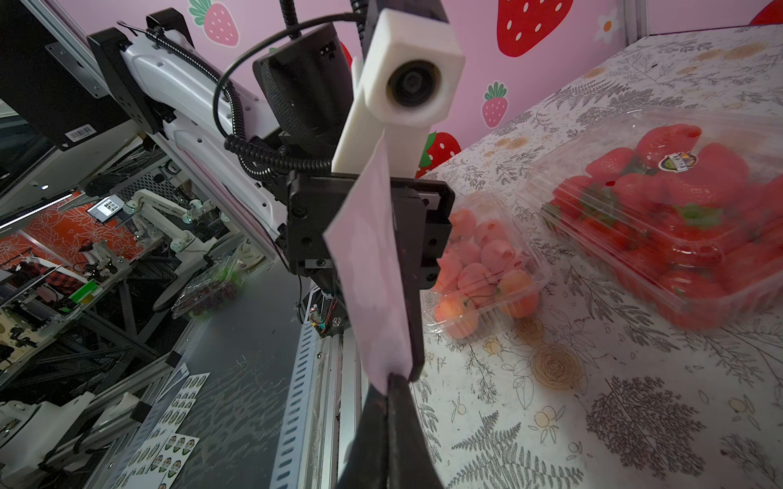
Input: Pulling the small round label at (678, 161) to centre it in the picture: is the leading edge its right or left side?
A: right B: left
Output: B
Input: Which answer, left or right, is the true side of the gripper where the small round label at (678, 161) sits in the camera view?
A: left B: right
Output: B
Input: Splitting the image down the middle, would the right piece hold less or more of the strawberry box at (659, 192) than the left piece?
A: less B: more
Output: B
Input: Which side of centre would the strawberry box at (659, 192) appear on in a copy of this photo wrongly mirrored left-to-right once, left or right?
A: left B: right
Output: A
